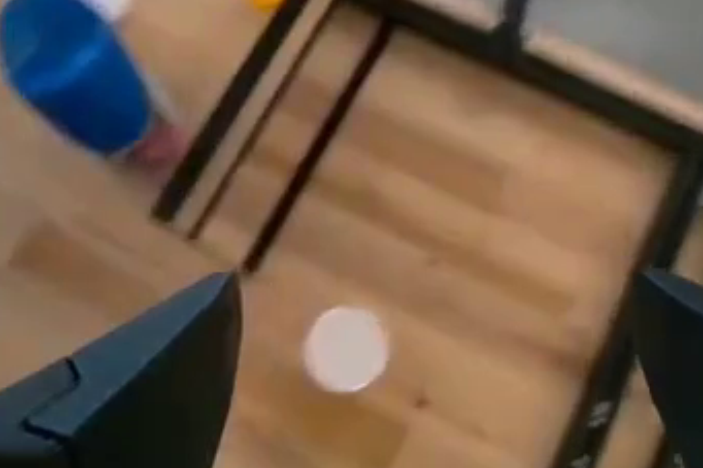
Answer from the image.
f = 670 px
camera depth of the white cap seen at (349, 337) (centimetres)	37.1
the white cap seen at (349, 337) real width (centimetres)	4.7
